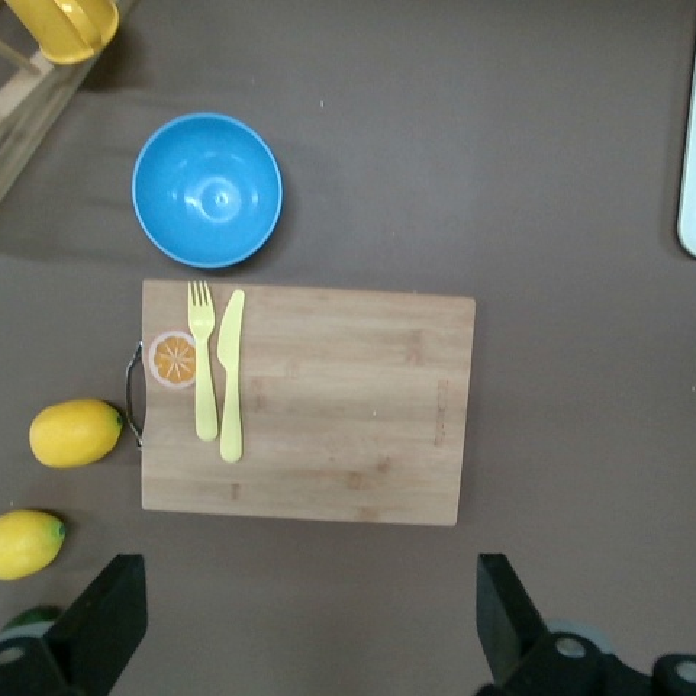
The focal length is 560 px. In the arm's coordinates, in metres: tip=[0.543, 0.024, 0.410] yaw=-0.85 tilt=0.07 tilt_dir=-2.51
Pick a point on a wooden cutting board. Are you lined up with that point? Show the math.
Wooden cutting board: pixel (354, 377)
Spot straight below the gripper: (340, 354)
Gap right in the picture ~ 0.013 m
Gap up in the picture ~ -0.023 m
Picture right, in the arm's axes = (cos(yaw), sin(yaw)) = (cos(-0.85), sin(-0.85)) = (0.660, -0.751)
Picture up, in the arm's axes = (-sin(yaw), cos(yaw)) = (0.751, 0.660)
Move = gap right * picture right + gap up * picture up = 0.013 * (0.660, -0.751) + (-0.023) * (0.751, 0.660) = (-0.009, -0.025) m
Target = tip + move = (0.543, 0.024) + (-0.009, -0.025) = (0.534, -0.001) m
Distance to move = sqrt((-0.009)**2 + (-0.025)**2) = 0.027 m
Lined up (within 0.02 m)? 0.027 >= 0.02, so no
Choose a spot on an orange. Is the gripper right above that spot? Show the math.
Orange: pixel (171, 354)
Spot straight below the gripper: (340, 354)
Gap right in the picture ~ -0.167 m
Gap up in the picture ~ 0.006 m
Picture right, in the arm's axes = (cos(yaw), sin(yaw)) = (cos(-0.85), sin(-0.85)) = (0.660, -0.751)
Picture up, in the arm's axes = (-sin(yaw), cos(yaw)) = (0.751, 0.660)
Move = gap right * picture right + gap up * picture up = -0.167 * (0.660, -0.751) + 0.006 * (0.751, 0.660) = (-0.106, 0.129) m
Target = tip + move = (0.543, 0.024) + (-0.106, 0.129) = (0.437, 0.153) m
Distance to move = sqrt((-0.106)**2 + 0.129**2) = 0.167 m
Lined up (within 0.02 m)? 0.167 >= 0.02, so no
